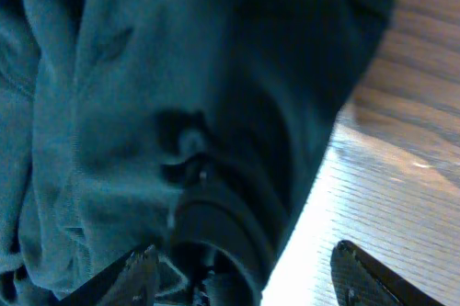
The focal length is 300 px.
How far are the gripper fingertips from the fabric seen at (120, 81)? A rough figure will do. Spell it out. Eight centimetres.
